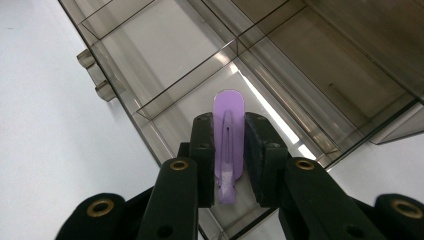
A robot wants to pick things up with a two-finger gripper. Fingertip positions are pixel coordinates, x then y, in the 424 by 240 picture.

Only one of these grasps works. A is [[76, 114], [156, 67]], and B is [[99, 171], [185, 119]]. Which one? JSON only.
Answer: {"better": "A", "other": "misses"}

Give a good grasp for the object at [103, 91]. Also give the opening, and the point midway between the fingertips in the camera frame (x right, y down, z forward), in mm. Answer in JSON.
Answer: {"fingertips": [[88, 104], [140, 67]], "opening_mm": 37, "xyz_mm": [-57, -20, 127]}

